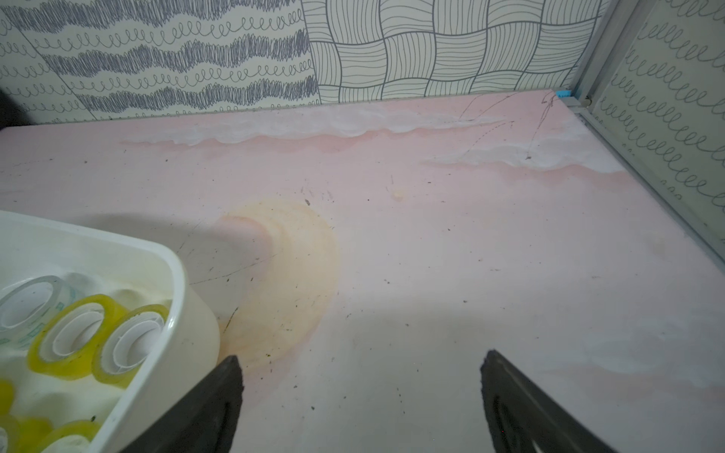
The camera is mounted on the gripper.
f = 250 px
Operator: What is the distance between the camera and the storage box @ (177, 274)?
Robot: Somewhere near 136 millimetres.
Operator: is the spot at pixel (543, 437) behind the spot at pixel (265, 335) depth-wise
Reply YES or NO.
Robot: NO
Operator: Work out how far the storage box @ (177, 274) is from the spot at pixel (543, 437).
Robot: I get 163 millimetres.
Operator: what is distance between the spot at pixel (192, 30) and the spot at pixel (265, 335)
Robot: Estimated: 428 millimetres.
